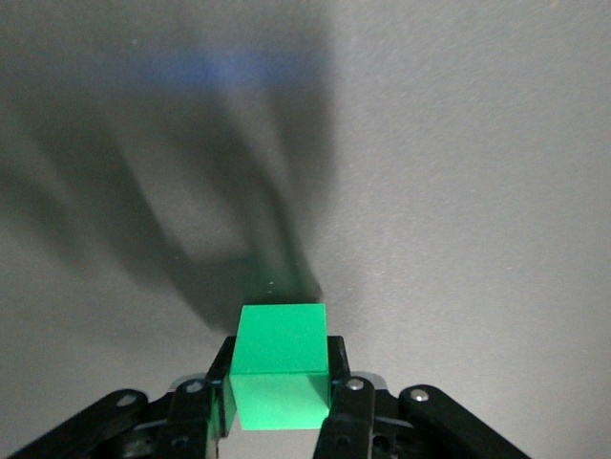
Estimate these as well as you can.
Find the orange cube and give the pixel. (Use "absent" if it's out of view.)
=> absent
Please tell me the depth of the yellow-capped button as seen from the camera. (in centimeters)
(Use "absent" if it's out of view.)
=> absent
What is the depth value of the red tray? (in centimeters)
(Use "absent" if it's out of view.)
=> absent
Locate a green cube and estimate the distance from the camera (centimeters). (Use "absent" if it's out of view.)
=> (281, 365), 12.9 cm
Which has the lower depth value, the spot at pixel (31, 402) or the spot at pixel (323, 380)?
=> spot at pixel (323, 380)
